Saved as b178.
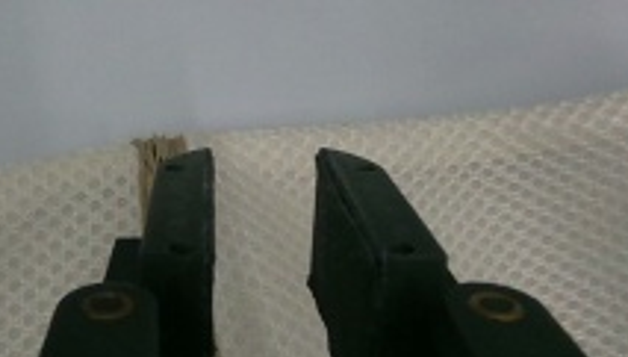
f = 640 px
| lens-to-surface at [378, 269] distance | 8 centimeters. |
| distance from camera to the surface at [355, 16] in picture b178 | 18 centimeters. |
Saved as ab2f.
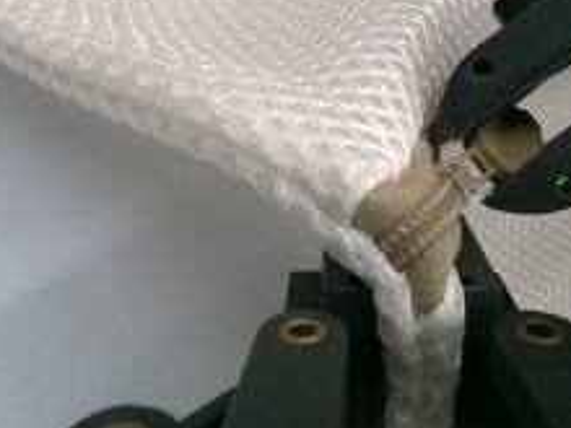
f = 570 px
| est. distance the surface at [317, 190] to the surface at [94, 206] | 6 centimeters. |
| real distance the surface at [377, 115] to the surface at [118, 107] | 4 centimeters. |
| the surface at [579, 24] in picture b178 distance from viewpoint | 20 centimeters. |
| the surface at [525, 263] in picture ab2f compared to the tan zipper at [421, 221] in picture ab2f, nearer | The tan zipper at [421, 221] in picture ab2f. |
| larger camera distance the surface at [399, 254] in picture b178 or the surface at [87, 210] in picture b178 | The surface at [87, 210] in picture b178. |
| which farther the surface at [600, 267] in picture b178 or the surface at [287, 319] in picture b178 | The surface at [600, 267] in picture b178. |
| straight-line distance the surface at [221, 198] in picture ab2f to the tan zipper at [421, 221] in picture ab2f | 6 centimeters. |
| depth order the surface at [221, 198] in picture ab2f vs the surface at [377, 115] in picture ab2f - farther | The surface at [221, 198] in picture ab2f. |
